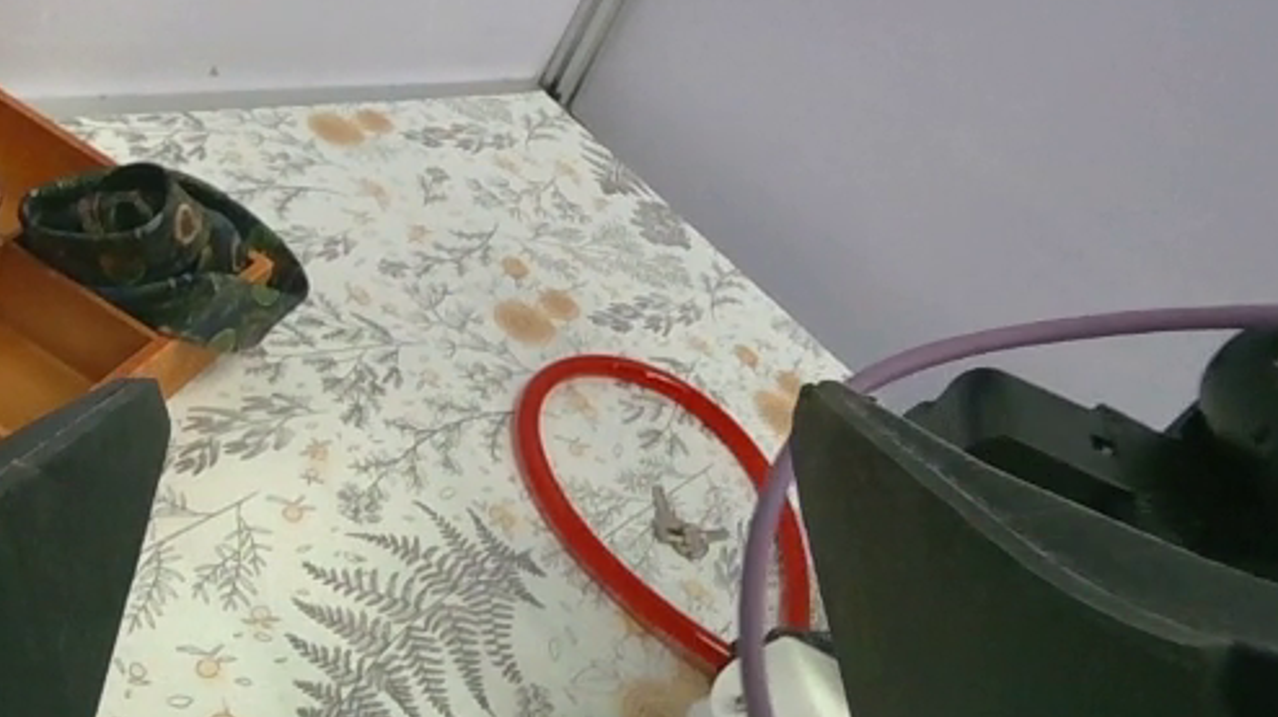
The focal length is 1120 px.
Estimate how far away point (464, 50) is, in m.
0.925
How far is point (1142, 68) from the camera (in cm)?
71.7
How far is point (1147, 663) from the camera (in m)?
0.070
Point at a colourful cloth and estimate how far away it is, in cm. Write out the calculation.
Position in the image: (135, 229)
Edge pixels: (60, 180), (280, 320)
Apparent size = sqrt((280 - 60)^2 + (320 - 180)^2) = 261 px
Physical size ≈ 11.7 cm
Distance = focal length * physical size / apparent size = 1120 * 11.7 / 261 = 50.2 cm
